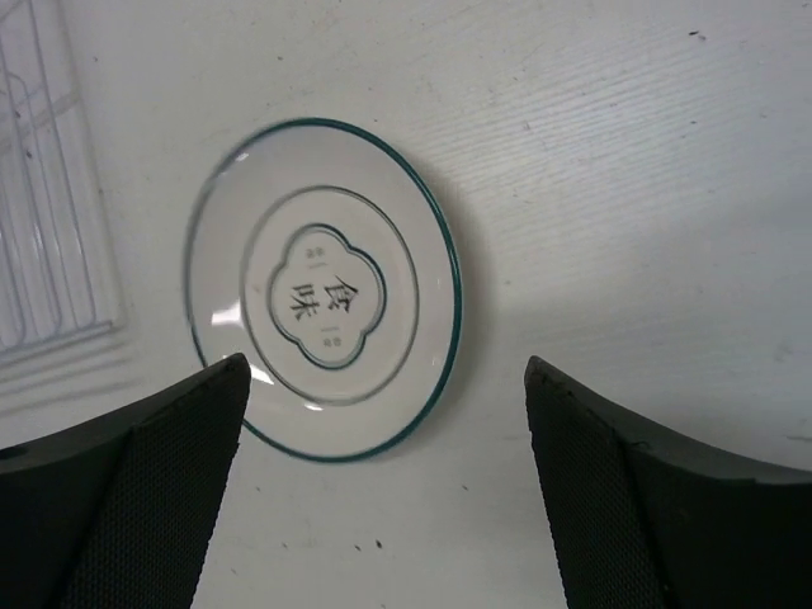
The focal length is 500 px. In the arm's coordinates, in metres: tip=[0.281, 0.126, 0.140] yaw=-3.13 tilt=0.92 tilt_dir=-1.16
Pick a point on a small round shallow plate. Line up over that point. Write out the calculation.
Small round shallow plate: pixel (322, 272)
Where the gripper would land: (504, 330)
Offset right in the picture ≈ -0.110 m
Offset up in the picture ≈ 0.030 m
Picture right, in the arm's axes = (cos(yaw), sin(yaw)) = (cos(-3.13), sin(-3.13)) = (-1.000, -0.012)
Picture up, in the arm's axes = (-sin(yaw), cos(yaw)) = (0.012, -1.000)
Move = offset right × picture right + offset up × picture up = -0.110 × (-1.000, -0.012) + 0.030 × (0.012, -1.000) = (0.110, -0.029) m
Target = tip + move = (0.281, 0.126) + (0.110, -0.029) = (0.391, 0.097) m
Length of the move = √(0.110² + (-0.029)²) = 0.114 m
Lined up already (within 0.02 m)? 0.114 ≥ 0.02, so no
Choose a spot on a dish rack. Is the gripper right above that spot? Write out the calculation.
Dish rack: pixel (60, 301)
Where the gripper would land: (504, 330)
Offset right in the picture ≈ -0.398 m
Offset up in the picture ≈ 0.006 m
Picture right, in the arm's axes = (cos(yaw), sin(yaw)) = (cos(-3.13), sin(-3.13)) = (-1.000, -0.012)
Picture up, in the arm's axes = (-sin(yaw), cos(yaw)) = (0.012, -1.000)
Move = offset right × picture right + offset up × picture up = -0.398 × (-1.000, -0.012) + 0.006 × (0.012, -1.000) = (0.398, -0.001) m
Target = tip + move = (0.281, 0.126) + (0.398, -0.001) = (0.679, 0.125) m
Length of the move = √(0.398² + (-0.001)²) = 0.398 m
Lined up (within 0.02 m)? 0.398 ≥ 0.02, so no
